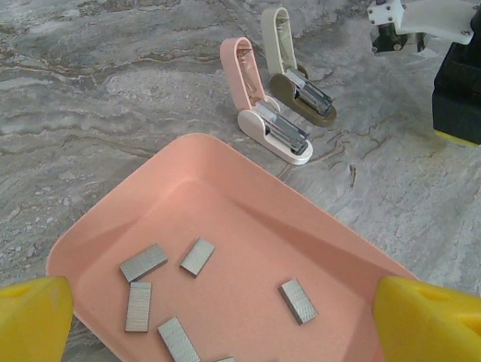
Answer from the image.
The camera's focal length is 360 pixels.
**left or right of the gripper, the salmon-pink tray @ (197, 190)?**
left

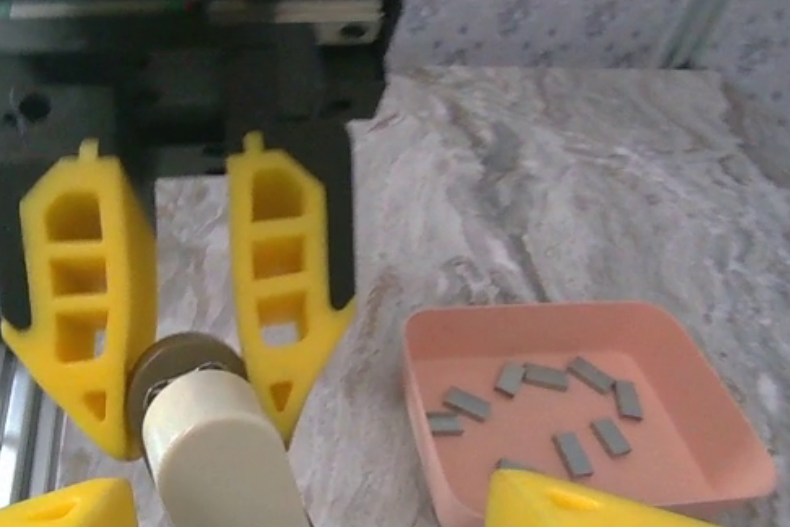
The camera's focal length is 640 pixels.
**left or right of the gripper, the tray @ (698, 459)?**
right

